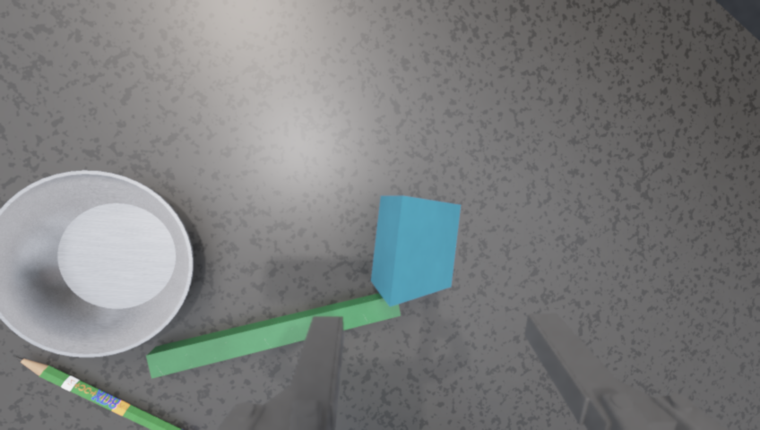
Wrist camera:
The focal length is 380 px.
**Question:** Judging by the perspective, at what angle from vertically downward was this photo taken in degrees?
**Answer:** 11°

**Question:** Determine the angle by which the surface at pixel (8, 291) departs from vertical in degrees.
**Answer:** 20°

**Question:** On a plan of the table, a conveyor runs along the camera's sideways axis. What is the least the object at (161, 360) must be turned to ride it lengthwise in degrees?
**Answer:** 11°

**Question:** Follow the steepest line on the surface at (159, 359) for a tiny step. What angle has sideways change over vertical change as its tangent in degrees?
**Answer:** 90°

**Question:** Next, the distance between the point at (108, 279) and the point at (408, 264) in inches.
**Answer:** 8.7 inches

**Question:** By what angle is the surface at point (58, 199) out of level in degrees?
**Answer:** 57°

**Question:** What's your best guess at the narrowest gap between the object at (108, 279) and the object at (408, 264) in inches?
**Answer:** 5.2 inches

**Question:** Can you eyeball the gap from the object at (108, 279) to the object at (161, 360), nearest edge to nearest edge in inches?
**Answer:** 0.8 inches

